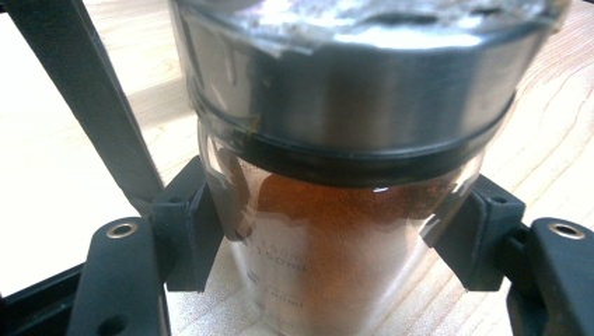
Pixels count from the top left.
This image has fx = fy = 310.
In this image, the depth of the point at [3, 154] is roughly 19 centimeters.
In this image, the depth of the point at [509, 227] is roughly 8 centimeters.
